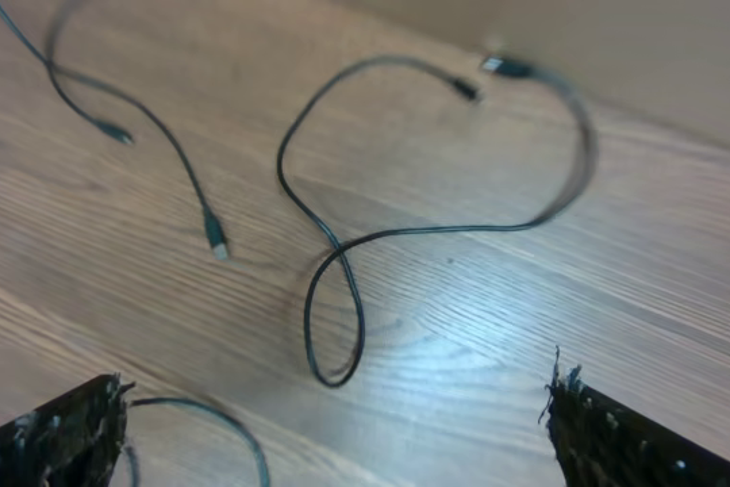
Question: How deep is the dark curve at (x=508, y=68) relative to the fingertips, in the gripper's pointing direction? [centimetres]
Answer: Approximately 36.9 cm

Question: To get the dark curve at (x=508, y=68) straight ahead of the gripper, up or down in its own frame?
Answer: Up

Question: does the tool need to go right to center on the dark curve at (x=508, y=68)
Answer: Yep

